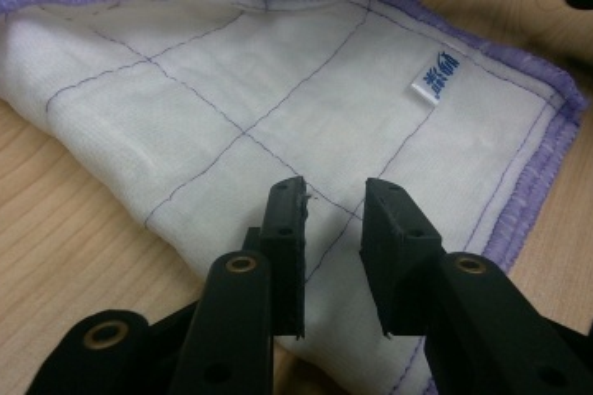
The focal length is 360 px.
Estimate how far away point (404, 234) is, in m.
0.072
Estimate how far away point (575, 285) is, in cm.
11.6
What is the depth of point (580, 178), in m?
0.137
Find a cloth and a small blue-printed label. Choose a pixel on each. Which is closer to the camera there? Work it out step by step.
Cloth: at (205, 99), depth ≈ 13.3 cm
Small blue-printed label: at (435, 76), depth ≈ 15.4 cm
Depths: 13.3 < 15.4
Closer: cloth
